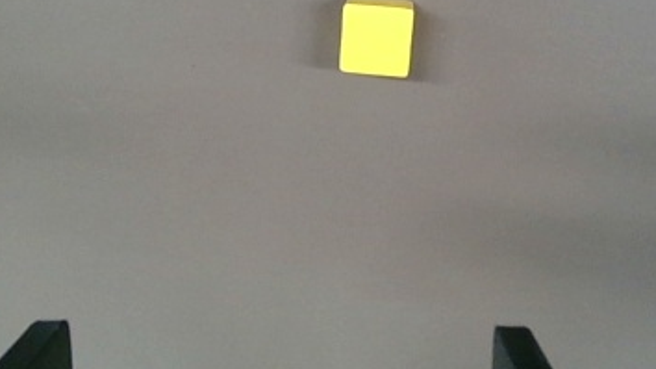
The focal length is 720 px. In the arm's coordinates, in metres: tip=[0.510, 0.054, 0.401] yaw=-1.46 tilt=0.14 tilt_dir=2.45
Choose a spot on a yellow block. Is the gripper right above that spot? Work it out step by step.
Yellow block: pixel (378, 25)
Going straight down, the gripper lands at: (367, 59)
Offset right in the image: about 0.008 m
Offset up in the image: about 0.024 m
Image right, in the arm's axes = (cos(yaw), sin(yaw)) = (cos(-1.46), sin(-1.46)) = (0.111, -0.994)
Image up, in the arm's axes = (-sin(yaw), cos(yaw)) = (0.994, 0.111)
Move = offset right * image right + offset up * image up = 0.008 * (0.111, -0.994) + 0.024 * (0.994, 0.111) = (0.025, -0.005) m
Target = tip + move = (0.510, 0.054) + (0.025, -0.005) = (0.535, 0.049) m
Length of the move = sqrt(0.025^2 + (-0.005)^2) = 0.025 m
Lined up (within 0.02 m)? 0.025 >= 0.02, so no
